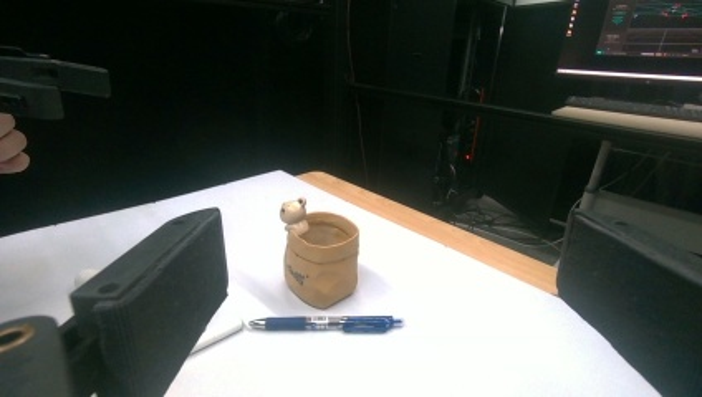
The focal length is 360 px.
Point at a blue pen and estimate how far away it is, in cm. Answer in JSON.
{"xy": [355, 325], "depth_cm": 34.8}
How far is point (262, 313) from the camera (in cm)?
36.7
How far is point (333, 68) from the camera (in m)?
1.488
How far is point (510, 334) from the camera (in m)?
0.354
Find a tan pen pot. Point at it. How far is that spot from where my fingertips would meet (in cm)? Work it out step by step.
Where the fingertips would meet: pixel (380, 219), depth ≈ 11.2 cm
Tan pen pot: pixel (323, 250), depth ≈ 34.5 cm
Ahead = object depth - fingertip depth = 34.5 - 11.2 = 23.3 cm
Right of the fingertips ≈ -3.6 cm
Down from the fingertips ≈ 4.3 cm
Total distance = sqrt(ahead^2 + right^2 + down^2) = sqrt(23.3^2 + (-3.6)^2 + 4.3^2) = 24.0 cm
